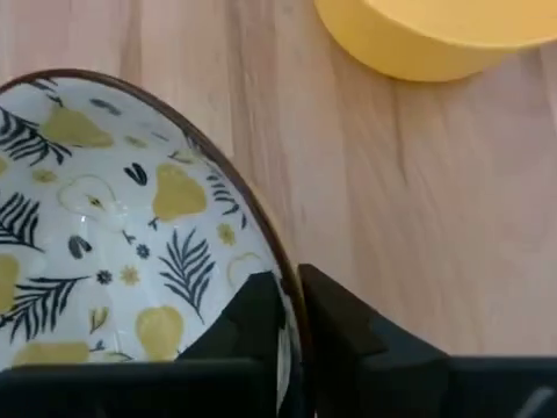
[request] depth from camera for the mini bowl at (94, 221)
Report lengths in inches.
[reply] 4.9 inches
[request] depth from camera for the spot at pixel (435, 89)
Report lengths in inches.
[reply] 6.4 inches
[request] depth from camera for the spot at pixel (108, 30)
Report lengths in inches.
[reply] 5.9 inches
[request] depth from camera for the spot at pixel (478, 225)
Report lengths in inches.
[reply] 6.2 inches
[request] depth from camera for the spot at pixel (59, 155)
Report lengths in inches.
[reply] 4.4 inches
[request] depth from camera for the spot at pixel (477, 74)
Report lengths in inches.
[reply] 6.6 inches
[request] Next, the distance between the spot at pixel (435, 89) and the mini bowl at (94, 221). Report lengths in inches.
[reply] 5.7 inches
